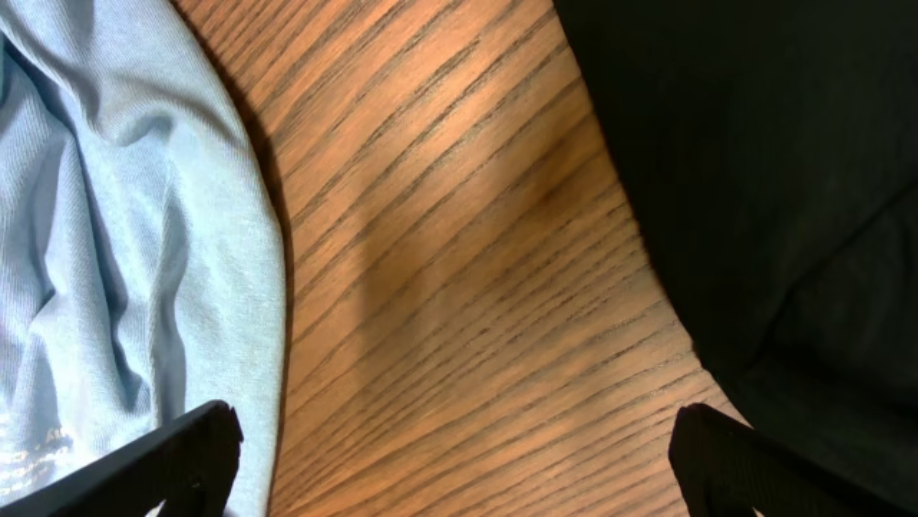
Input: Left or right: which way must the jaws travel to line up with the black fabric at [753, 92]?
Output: My answer: right.
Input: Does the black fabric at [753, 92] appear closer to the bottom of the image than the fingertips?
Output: No.
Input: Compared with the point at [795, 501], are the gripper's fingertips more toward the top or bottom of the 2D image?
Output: The gripper's fingertips are closer to the top edge than the point at [795, 501].
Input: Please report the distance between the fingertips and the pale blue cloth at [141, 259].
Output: 0.140 m in a straight line.
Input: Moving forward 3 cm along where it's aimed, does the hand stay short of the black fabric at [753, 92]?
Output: yes
